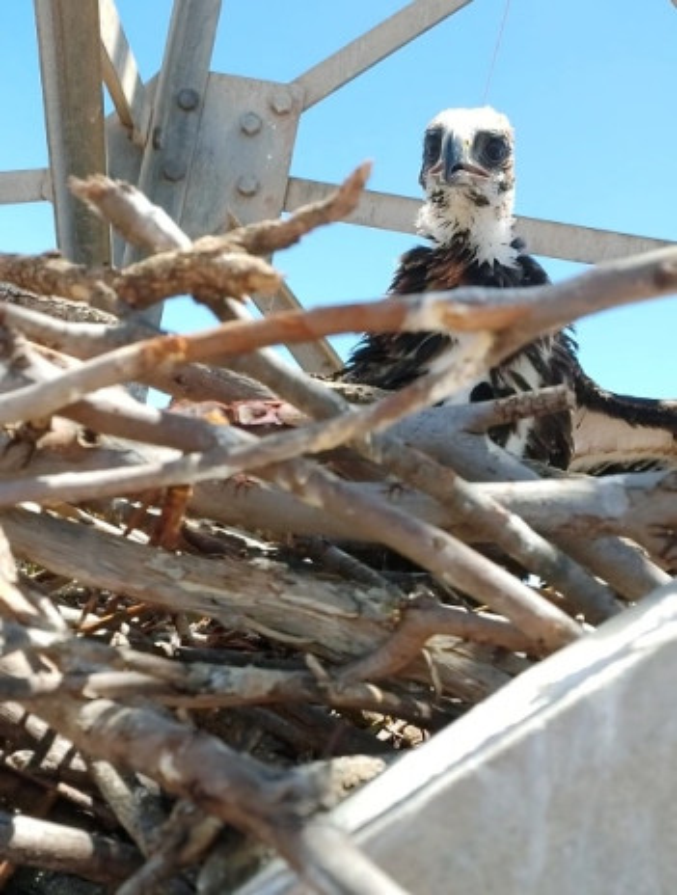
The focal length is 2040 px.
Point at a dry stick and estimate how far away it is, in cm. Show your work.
Pixel: (438, 554)
Edge pixels: (284, 465), (577, 635)
Apparent size = √((577 − 284)² + (635 − 465)²) = 339 px
Real size ≈ 27.0 cm
Depth = focal length × real size / apparent size = 2040 × 27.0 / 339 = 162.5 cm
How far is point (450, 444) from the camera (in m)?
1.793
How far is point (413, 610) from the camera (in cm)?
169.1
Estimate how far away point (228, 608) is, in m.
1.751
